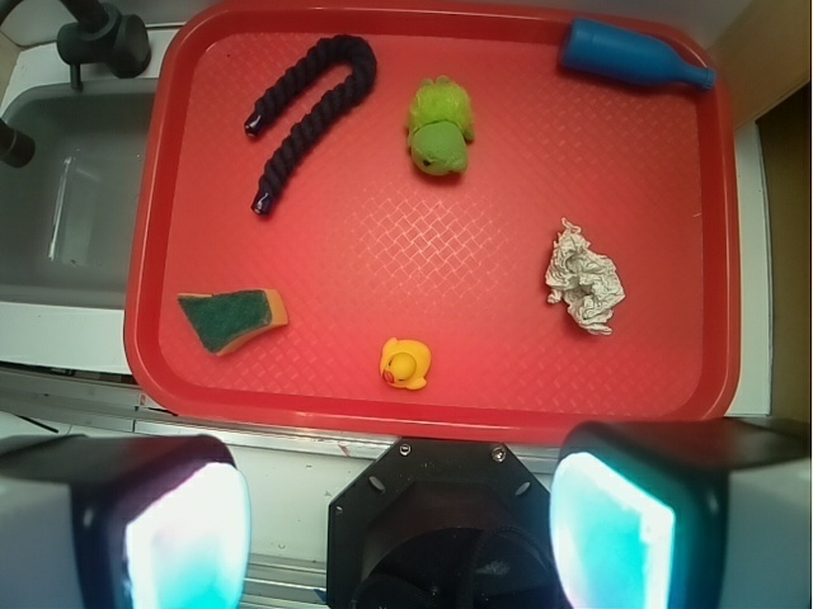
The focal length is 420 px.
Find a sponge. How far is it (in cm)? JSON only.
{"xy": [230, 319], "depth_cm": 26.2}
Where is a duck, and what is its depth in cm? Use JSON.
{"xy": [403, 362], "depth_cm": 26.1}
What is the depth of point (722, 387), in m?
0.265
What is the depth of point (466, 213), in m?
0.291
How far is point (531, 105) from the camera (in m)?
0.295
